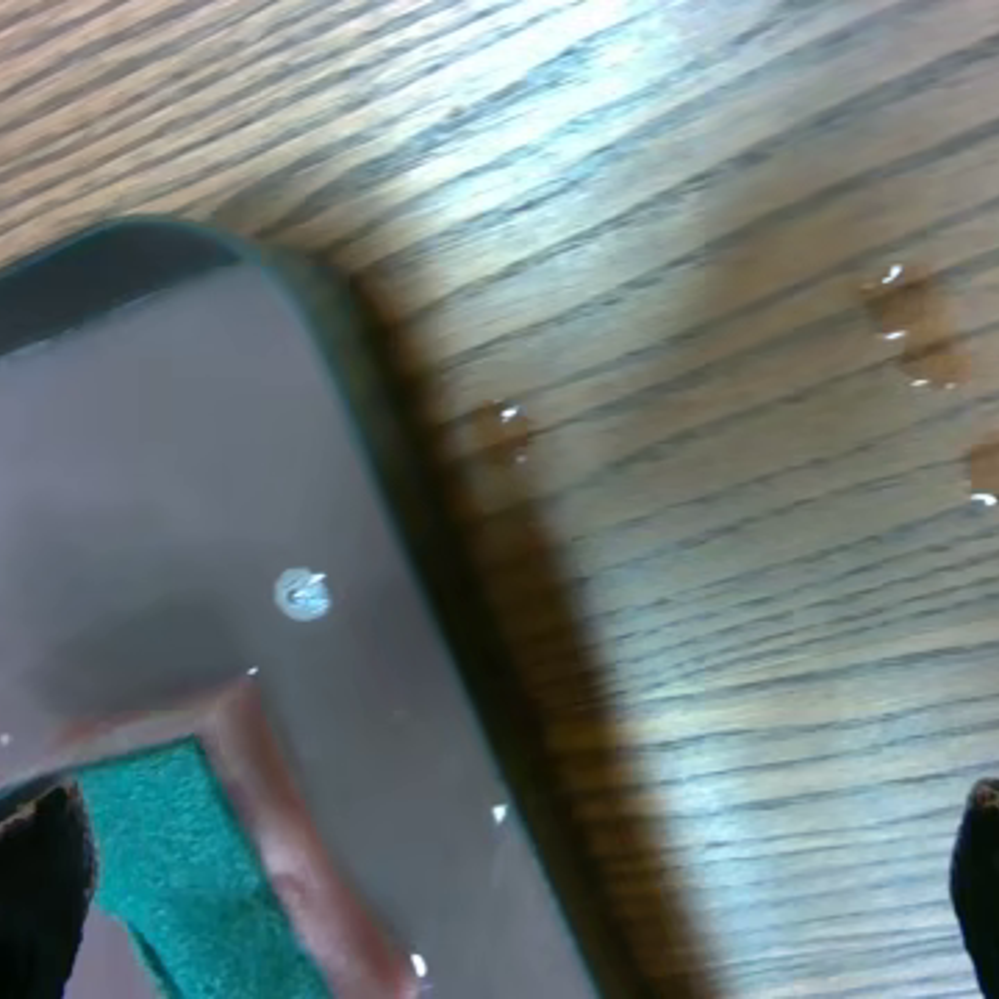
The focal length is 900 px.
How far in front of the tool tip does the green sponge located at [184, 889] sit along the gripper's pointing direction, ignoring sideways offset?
6.5 centimeters

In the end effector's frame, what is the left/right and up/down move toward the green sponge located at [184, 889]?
7.1 centimeters to the left, 8.3 centimeters down

